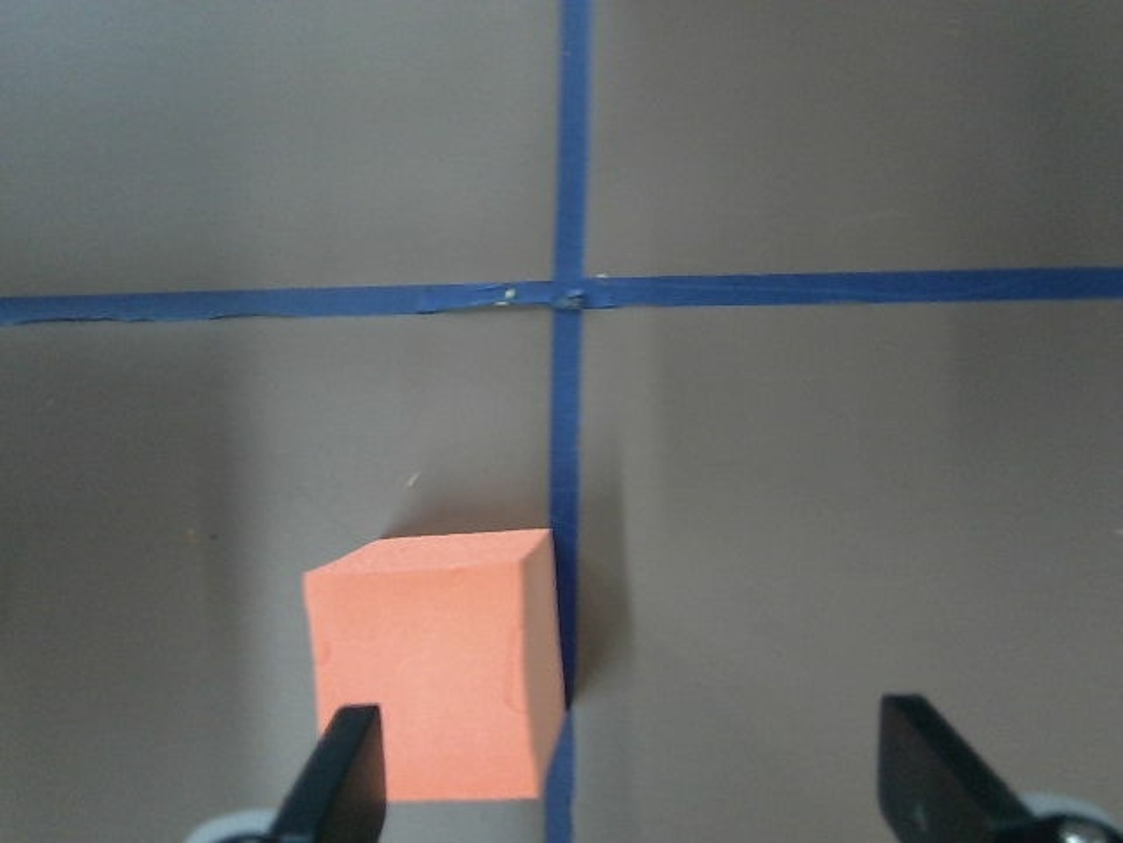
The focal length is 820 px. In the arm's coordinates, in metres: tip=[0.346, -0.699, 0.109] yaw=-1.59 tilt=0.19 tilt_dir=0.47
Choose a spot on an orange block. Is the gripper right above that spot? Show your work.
Orange block: at (434, 627)
Going straight down, the gripper lands at: (634, 620)
Offset right in the picture ~ -0.052 m
Offset up in the picture ~ 0.008 m
Picture right, in the arm's axes = (cos(yaw), sin(yaw)) = (cos(-1.59), sin(-1.59)) = (-0.019, -1.000)
Picture up, in the arm's axes = (-sin(yaw), cos(yaw)) = (1.000, -0.019)
Move = offset right * picture right + offset up * picture up = -0.052 * (-0.019, -1.000) + 0.008 * (1.000, -0.019) = (0.009, 0.052) m
Target = tip + move = (0.346, -0.699) + (0.009, 0.052) = (0.355, -0.647) m
Distance to move = sqrt(0.009**2 + 0.052**2) = 0.053 m
Lined up (within 0.02 m)? 0.053 >= 0.02, so no
